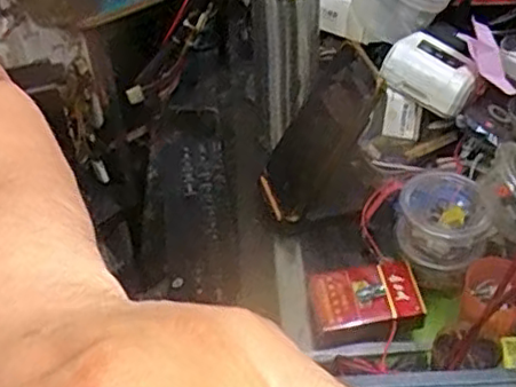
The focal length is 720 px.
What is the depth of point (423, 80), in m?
0.633
